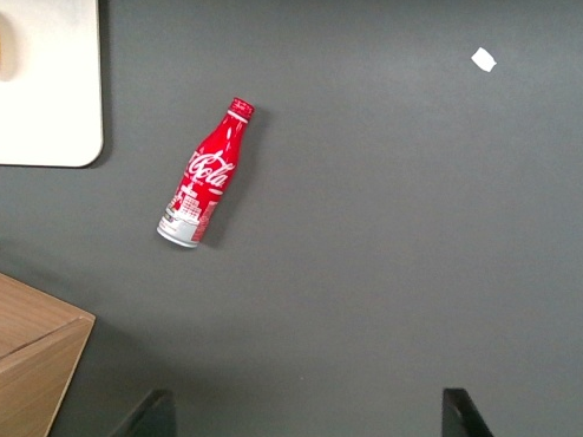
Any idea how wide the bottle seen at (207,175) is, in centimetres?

5.2 cm.

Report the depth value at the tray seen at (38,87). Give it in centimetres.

56.2 cm.

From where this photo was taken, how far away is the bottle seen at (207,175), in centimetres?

53.3 cm.

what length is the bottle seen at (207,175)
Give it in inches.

7.4 in.

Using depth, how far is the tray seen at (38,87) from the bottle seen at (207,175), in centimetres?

25.0 cm.

